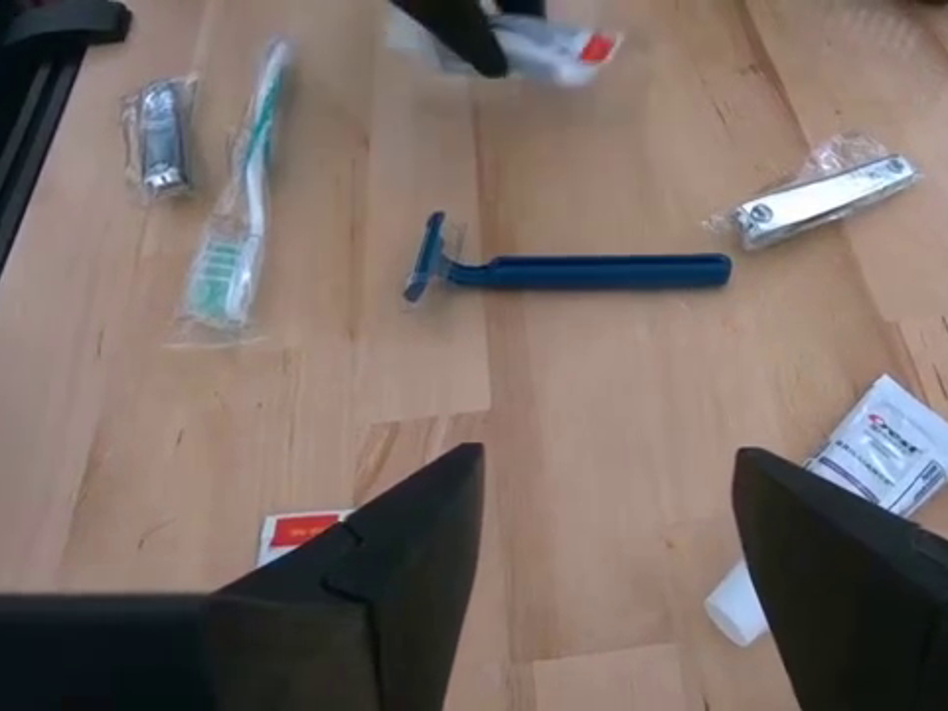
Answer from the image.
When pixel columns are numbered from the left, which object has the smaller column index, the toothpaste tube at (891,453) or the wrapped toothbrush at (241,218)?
The wrapped toothbrush.
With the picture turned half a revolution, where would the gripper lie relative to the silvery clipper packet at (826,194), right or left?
Right.
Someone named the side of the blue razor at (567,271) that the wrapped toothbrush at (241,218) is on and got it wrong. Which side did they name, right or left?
Right.
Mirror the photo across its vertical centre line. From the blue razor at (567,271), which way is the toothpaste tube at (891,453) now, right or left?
Left.
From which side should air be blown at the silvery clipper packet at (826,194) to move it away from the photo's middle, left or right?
Left.
